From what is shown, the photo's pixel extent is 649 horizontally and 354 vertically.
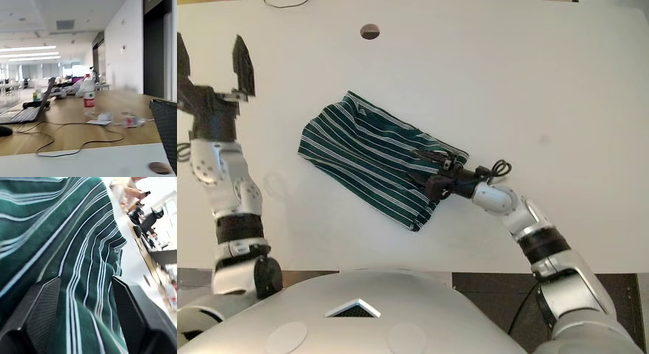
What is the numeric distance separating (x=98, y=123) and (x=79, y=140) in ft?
0.560

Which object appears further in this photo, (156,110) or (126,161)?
(126,161)

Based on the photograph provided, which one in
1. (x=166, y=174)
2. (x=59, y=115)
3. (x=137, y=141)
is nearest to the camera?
(x=166, y=174)

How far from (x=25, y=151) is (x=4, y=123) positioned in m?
0.358

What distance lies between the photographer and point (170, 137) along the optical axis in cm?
7.3

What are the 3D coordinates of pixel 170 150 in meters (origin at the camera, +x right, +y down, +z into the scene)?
(0.037, 0.028, 0.074)

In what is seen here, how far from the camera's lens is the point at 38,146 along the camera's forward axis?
0.520 metres

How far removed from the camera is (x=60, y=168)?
1.260ft

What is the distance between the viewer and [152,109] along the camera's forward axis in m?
0.090

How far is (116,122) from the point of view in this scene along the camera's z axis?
73.6 cm

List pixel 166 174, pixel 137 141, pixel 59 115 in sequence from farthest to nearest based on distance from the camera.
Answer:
pixel 59 115 > pixel 137 141 > pixel 166 174

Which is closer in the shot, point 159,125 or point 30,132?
point 159,125

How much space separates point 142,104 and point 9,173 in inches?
36.60

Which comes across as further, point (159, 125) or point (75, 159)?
point (75, 159)

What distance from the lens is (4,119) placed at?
81.7cm

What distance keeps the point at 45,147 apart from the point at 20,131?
0.214 metres

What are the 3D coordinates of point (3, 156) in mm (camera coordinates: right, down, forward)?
(-251, 201, 455)

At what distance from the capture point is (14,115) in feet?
2.891

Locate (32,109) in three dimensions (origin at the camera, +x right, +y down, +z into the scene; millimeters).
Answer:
(-354, 134, 997)

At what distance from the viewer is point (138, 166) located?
37.9 centimetres

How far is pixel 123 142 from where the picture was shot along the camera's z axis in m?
0.524

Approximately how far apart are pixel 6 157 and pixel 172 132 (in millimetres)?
499
